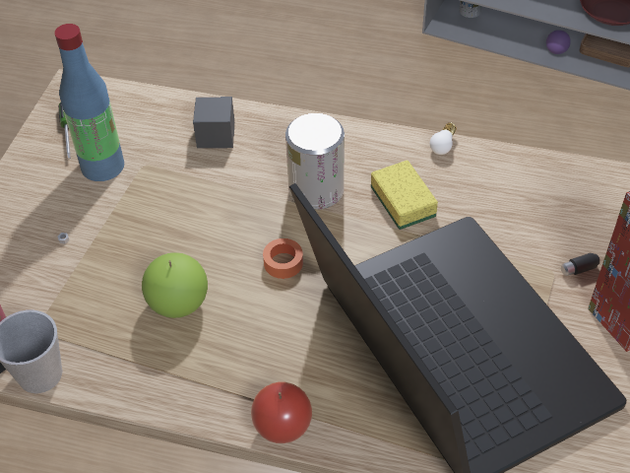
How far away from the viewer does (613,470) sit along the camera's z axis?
1.052 meters

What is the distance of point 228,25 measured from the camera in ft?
9.448

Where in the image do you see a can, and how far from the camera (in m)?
[316,159], 1.218 m

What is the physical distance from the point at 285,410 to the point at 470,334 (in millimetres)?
250

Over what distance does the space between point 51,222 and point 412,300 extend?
0.486 metres

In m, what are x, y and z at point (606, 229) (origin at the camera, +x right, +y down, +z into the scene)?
(0.376, -0.009, 1.267)

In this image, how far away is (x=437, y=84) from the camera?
269.7 cm

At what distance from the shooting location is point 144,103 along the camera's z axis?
1436 millimetres

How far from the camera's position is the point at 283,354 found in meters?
1.152

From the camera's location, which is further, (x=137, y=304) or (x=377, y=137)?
(x=377, y=137)

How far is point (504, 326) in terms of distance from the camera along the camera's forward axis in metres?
1.156

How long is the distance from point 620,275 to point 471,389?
0.209 metres

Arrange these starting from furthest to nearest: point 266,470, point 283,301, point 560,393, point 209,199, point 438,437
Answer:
1. point 266,470
2. point 209,199
3. point 283,301
4. point 560,393
5. point 438,437

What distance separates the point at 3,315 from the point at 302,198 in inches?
14.71

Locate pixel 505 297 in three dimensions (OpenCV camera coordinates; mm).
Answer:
(229, 73, 1184)

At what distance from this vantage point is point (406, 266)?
47.84 inches

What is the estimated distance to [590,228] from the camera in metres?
1.269

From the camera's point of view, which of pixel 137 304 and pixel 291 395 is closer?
pixel 291 395
